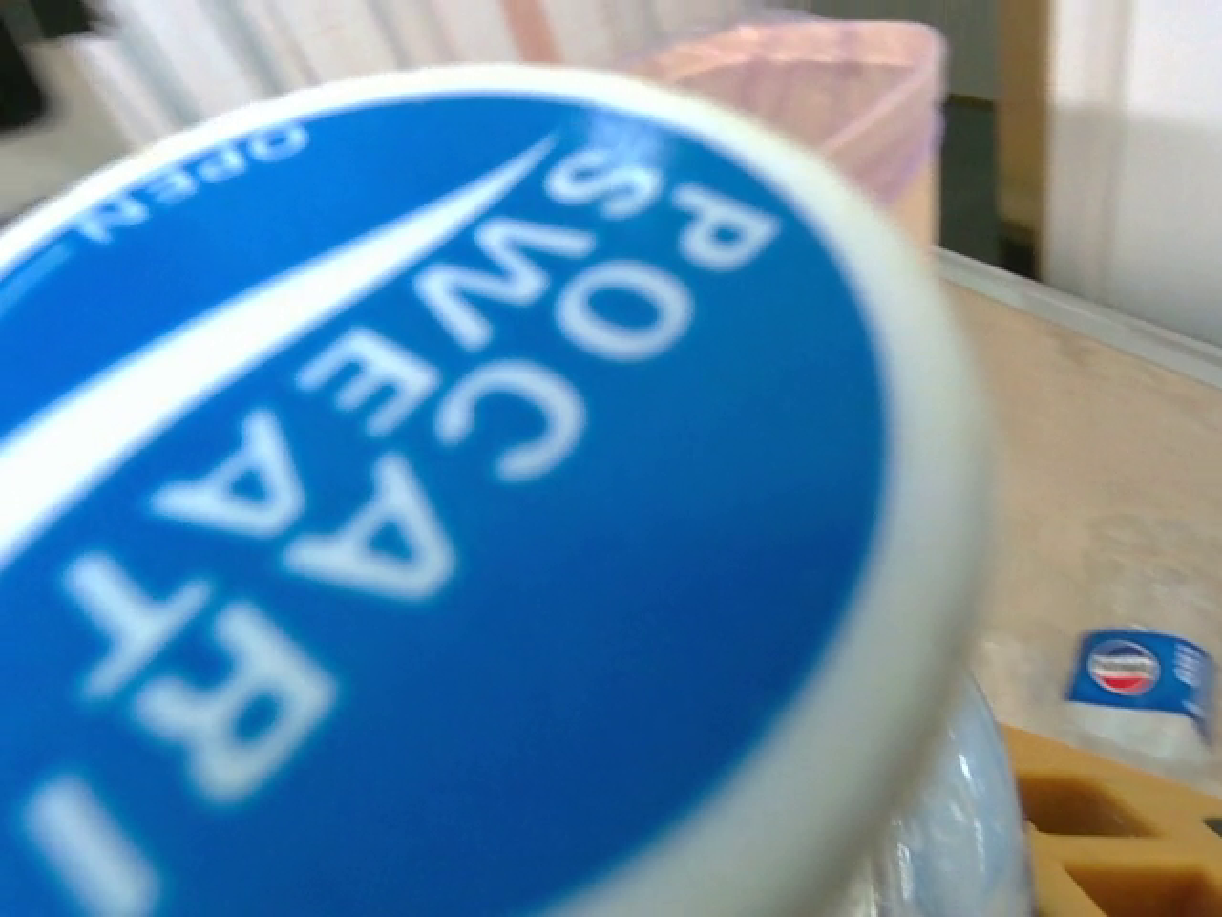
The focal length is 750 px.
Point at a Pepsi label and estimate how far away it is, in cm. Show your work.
Location: (1131, 669)
Edges: (1139, 710), (1162, 633)
Span in pixels = √((1162 − 1139)² + (710 − 633)²) = 80 px
True span ≈ 4.1 cm
Depth = focal length × true span / span in pixels = 750 × 4.1 / 80 = 38.4 cm
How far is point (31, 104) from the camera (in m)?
0.167
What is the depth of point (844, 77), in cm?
45.6
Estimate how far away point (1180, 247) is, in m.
0.612
